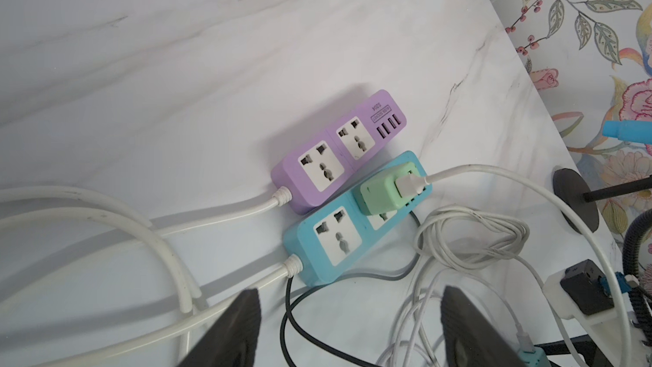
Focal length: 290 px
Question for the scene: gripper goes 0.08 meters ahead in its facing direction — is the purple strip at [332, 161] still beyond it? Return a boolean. true
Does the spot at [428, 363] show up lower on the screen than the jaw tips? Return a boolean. true
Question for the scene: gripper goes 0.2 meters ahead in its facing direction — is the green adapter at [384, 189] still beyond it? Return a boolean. false
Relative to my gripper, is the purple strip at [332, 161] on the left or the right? left
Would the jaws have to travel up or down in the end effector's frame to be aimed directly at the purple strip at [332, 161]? down
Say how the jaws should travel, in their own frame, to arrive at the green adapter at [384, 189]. 0.024 meters to the right, 0.046 meters down, 0.125 meters forward
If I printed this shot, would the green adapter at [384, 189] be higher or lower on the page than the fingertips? higher
